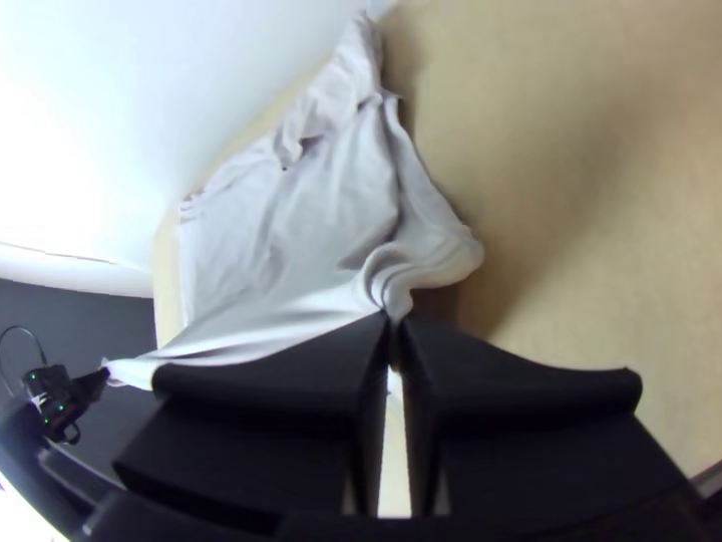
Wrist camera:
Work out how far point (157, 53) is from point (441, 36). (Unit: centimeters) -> 37.9 centimeters
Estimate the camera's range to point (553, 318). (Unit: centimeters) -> 20.1 centimeters
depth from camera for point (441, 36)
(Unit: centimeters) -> 26.6 centimeters
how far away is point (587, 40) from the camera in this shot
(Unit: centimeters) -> 17.6 centimeters
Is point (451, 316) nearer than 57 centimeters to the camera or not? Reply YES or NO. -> YES
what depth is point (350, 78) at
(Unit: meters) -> 0.314 meters
